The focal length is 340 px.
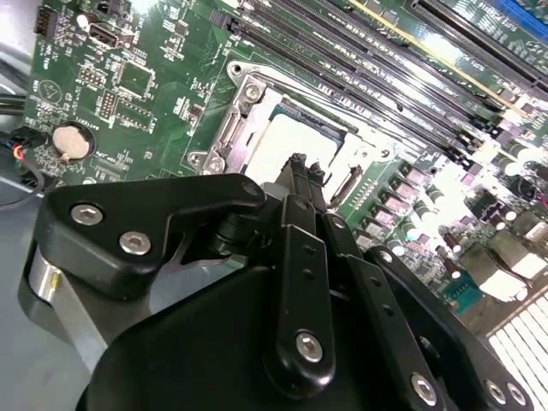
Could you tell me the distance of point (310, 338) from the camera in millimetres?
65

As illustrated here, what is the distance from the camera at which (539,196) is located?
185 mm

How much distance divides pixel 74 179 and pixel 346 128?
6.53 inches

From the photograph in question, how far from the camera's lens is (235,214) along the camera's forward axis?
10.6 centimetres

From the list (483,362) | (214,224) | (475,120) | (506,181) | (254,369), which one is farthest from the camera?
(506,181)

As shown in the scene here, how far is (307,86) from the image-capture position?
17.6cm

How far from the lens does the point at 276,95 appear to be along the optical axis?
173 millimetres

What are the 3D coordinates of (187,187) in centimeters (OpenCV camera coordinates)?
(-2.4, -0.5, 9.7)

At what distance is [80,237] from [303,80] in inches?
5.51

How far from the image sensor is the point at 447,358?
0.088 meters

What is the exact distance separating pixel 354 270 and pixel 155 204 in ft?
0.185

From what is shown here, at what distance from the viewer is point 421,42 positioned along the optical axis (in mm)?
165

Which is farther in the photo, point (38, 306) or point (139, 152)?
point (139, 152)

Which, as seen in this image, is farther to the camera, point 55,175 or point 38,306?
point 55,175

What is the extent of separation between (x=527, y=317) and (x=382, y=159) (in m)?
0.127

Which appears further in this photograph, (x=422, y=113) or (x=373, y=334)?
(x=422, y=113)

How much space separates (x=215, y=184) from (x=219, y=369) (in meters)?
0.059

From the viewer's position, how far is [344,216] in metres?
0.215

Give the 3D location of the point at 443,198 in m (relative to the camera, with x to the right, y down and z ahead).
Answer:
(0.100, -0.003, 0.198)

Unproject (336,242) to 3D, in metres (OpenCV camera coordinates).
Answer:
(0.021, 0.013, 0.111)

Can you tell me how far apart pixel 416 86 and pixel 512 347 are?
161 millimetres

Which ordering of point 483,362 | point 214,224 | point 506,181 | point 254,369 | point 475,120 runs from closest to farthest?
point 254,369, point 483,362, point 214,224, point 475,120, point 506,181

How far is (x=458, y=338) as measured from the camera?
8.9 centimetres
